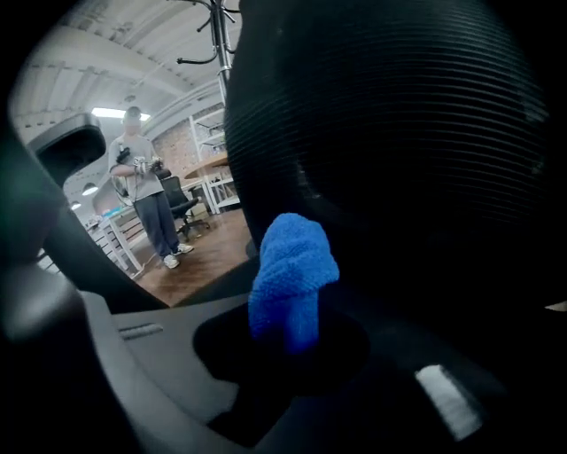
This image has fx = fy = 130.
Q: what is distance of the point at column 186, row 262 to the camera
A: around 1159 millimeters
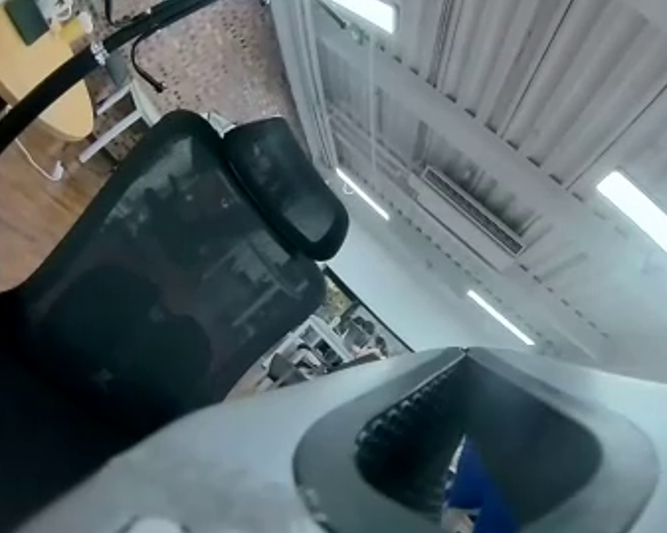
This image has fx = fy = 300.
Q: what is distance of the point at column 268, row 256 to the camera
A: around 683 millimeters
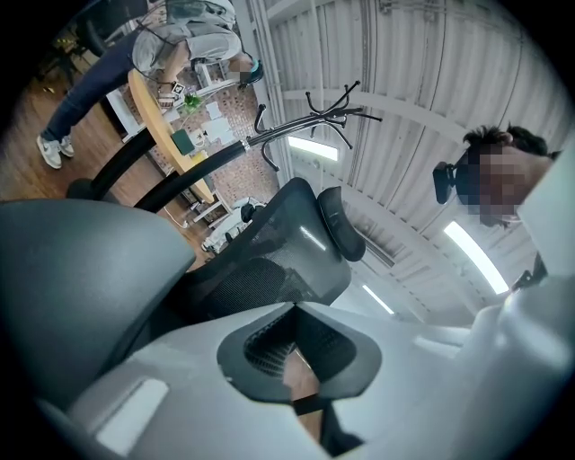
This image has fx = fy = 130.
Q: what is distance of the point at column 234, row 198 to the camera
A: around 3072 millimeters
